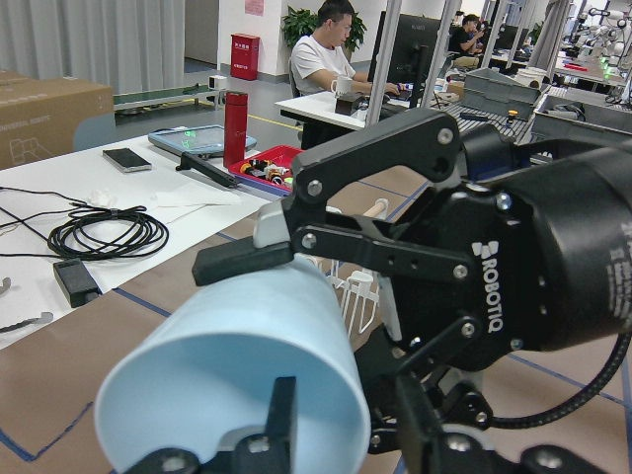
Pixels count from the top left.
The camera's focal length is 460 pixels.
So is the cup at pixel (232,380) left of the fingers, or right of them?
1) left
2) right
1
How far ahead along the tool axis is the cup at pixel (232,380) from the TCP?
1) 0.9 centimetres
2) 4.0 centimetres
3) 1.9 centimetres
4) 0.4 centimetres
3
